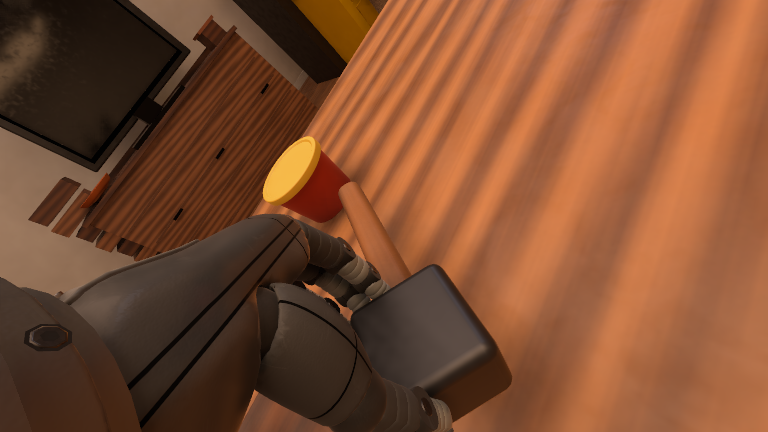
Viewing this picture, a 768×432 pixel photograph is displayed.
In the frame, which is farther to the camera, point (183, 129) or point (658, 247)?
point (183, 129)

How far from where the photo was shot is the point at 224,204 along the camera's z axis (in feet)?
8.38

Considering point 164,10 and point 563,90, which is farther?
point 164,10

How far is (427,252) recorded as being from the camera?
0.26 metres

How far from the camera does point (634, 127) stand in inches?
8.13

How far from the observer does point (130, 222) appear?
2.19 meters

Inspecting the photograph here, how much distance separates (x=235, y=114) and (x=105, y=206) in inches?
42.49

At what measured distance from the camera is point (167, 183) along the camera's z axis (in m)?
2.29

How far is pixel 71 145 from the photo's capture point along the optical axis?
2.08m

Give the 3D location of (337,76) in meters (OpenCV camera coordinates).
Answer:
(-0.442, -1.326, 3.001)

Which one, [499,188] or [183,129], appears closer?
[499,188]

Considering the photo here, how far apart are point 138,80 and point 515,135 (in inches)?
112.26

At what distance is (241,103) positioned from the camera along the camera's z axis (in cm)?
251.8

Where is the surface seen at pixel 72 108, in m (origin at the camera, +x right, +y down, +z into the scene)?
(-2.026, -0.699, 2.053)

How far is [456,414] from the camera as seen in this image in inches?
5.26

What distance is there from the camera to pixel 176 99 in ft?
7.50

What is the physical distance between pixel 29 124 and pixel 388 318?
289.7cm

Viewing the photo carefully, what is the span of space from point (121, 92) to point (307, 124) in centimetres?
132.5

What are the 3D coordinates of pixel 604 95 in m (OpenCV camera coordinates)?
(0.162, -0.089, 0.232)

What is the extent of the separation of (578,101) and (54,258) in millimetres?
3707

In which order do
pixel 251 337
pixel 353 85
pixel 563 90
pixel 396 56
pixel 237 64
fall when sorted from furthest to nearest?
pixel 237 64 > pixel 353 85 > pixel 396 56 > pixel 563 90 > pixel 251 337

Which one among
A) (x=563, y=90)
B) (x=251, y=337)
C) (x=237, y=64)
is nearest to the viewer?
(x=251, y=337)

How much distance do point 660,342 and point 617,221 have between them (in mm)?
68
